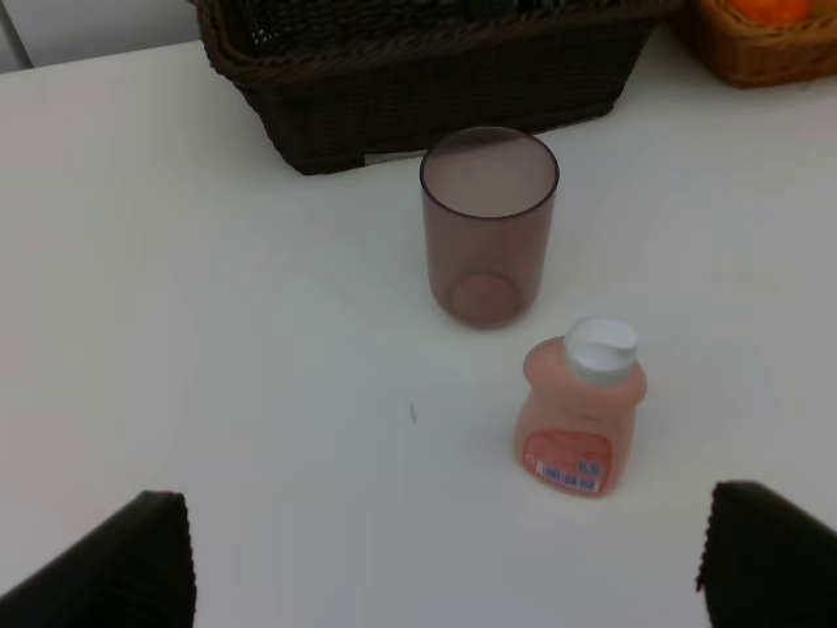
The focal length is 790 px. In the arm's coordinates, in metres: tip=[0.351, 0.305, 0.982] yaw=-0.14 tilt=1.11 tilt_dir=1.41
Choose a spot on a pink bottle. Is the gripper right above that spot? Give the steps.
Pink bottle: at (578, 419)
Spot straight below the gripper: below the image
Gap right in the image ≈ 0.069 m
Gap up in the image ≈ 0.128 m
Image right, in the arm's axes = (cos(yaw), sin(yaw)) = (cos(-0.14), sin(-0.14)) = (0.990, -0.140)
Image up, in the arm's axes = (-sin(yaw), cos(yaw)) = (0.140, 0.990)
Move = gap right × image right + gap up × image up = 0.069 × (0.990, -0.140) + 0.128 × (0.140, 0.990) = (0.086, 0.117) m
Goal = tip + move = (0.351, 0.305) + (0.086, 0.117) = (0.437, 0.422) m
Distance to move = √(0.086² + 0.117²) = 0.145 m
Lined up (within 0.02 m)? 0.145 ≥ 0.02, so no
